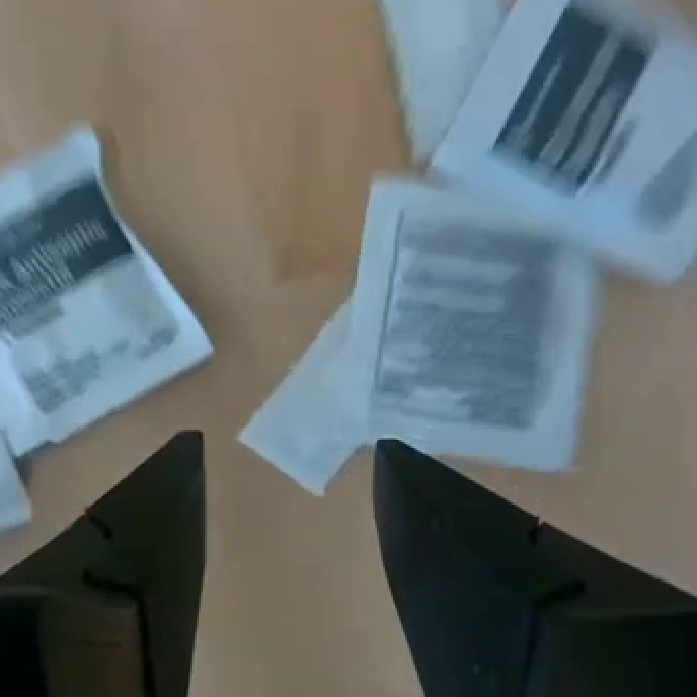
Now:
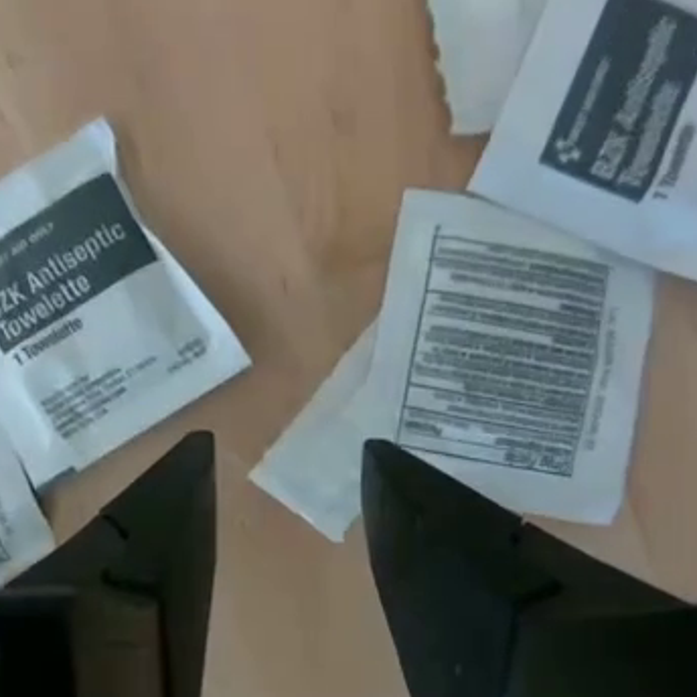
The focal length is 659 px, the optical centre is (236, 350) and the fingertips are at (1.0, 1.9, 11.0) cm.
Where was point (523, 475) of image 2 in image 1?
[484, 430]
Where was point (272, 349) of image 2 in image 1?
[234, 337]
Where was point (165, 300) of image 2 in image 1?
[139, 293]
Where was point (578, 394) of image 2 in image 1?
[532, 357]
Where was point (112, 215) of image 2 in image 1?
[94, 213]
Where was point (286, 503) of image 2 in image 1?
[273, 462]
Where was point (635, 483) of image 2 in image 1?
[582, 437]
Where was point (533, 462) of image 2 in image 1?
[492, 419]
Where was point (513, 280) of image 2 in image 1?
[471, 258]
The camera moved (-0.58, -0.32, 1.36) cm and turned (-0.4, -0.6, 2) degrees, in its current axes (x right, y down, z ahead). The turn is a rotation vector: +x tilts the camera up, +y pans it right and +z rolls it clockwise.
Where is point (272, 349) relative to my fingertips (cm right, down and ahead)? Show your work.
Same point in image 1: (234, 337)
Lens distortion: small
Without the rotation = (234, 337) rotated by (0.4, 0.6, -2) degrees = (240, 332)
Shift in x = 240 - 272 = -32 px
Pixels from centre = 240 - 236 = 4 px
Depth = (focal length · move right - pixels from centre · move ahead) / shift = (659 · (-0.58) - 4 · 1.36) / (-32) = (-382.22 - 5.44) / (-32) = -387.66 / (-32) = 12.1 cm
Right of the camera = (x - centre x) · depth / focal length = (272 - 236) · 12.1 / 659 = 0.7 cm
Down from the camera = (y - centre y) · depth / focal length = (349 - 350) · 12.1 / 659 = 0.0 cm
From the fingertips = (right, down, depth) - fingertips = (0.7, 0.0, 12.1) - (1.0, 1.9, 11.0) = (-0.3, -1.9, 1.1) cm
Is that point where the fingertips would close? no
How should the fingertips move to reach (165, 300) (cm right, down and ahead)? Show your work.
Same point in image 1: (139, 293)
Lens distortion: small
Without the rotation = (139, 293) rotated by (0.4, 0.6, -2) degrees = (144, 292)
Shift in x = 144 - 165 = -21 px
Pixels from centre = 144 - 236 = -92 px
Depth = (focal length · move right - pixels from centre · move ahead) / shift = (659 · (-0.58) - (-92) · 1.36) / (-21) = (-382.22 - (-125.12)) / (-21) = -257.1 / (-21) = 12.2 cm
Right of the camera = (x - centre x) · depth / focal length = (165 - 236) · 12.2 / 659 = -1.3 cm
Down from the camera = (y - centre y) · depth / focal length = (300 - 350) · 12.2 / 659 = -0.9 cm
From the fingertips = (right, down, depth) - fingertips = (-1.3, -0.9, 12.2) - (1.0, 1.9, 11.0) = (-2.3, -2.8, 1.2) cm
Is that point where the fingertips would close? no
